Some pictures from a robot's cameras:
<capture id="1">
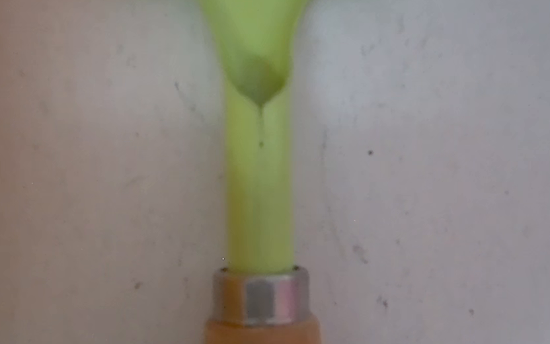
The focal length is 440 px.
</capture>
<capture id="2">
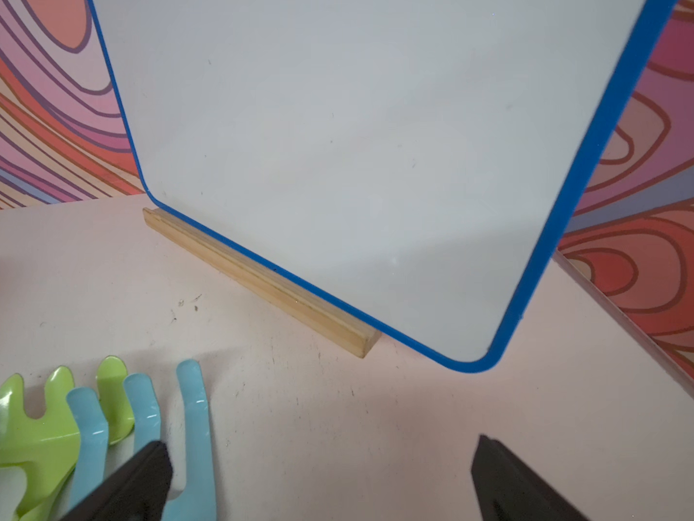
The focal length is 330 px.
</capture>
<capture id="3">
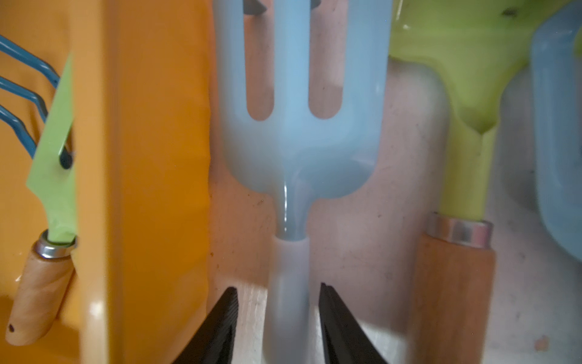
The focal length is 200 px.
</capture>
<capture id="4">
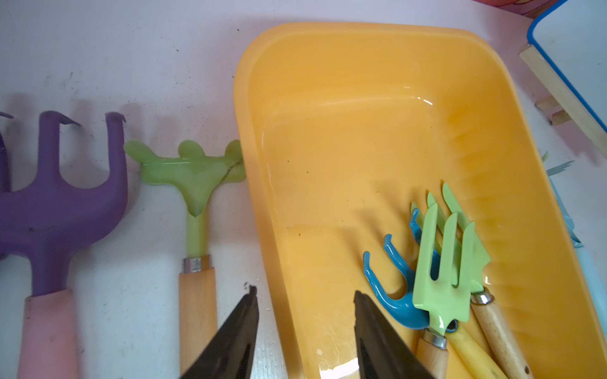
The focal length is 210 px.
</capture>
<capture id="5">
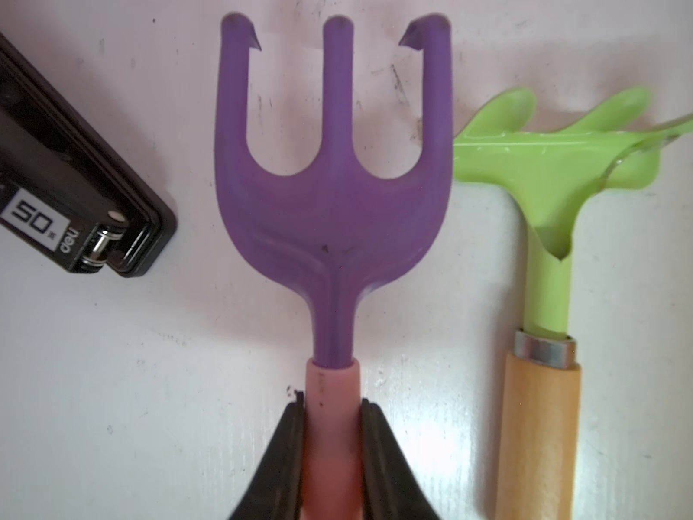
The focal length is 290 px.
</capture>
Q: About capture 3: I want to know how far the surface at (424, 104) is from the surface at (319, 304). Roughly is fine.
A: 10 cm
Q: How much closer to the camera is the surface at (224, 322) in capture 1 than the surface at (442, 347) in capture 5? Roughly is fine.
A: 5 cm
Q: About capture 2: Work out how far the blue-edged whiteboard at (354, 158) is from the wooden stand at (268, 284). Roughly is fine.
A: 10 cm
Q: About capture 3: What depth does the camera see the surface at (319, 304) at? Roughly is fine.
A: 10 cm
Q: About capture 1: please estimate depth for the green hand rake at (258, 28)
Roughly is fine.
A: 9 cm
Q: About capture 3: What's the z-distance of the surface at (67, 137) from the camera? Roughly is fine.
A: 11 cm
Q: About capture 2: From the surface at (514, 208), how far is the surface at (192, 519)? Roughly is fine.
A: 18 cm
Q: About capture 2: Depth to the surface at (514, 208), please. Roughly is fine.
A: 12 cm
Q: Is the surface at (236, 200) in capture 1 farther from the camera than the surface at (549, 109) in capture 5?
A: no
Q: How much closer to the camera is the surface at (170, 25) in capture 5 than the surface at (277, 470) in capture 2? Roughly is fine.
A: 4 cm
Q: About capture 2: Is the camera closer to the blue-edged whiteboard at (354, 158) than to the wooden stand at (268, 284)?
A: yes
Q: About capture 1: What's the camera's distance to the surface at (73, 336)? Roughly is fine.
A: 9 cm
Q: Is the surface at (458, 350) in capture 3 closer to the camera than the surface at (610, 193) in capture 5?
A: yes
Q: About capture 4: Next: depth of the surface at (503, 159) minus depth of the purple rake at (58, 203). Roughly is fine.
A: 8 cm
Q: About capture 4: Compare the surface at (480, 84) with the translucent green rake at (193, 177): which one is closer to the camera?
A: the translucent green rake at (193, 177)
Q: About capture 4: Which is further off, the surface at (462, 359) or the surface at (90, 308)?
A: the surface at (462, 359)
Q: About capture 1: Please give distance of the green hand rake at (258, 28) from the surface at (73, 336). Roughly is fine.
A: 7 cm
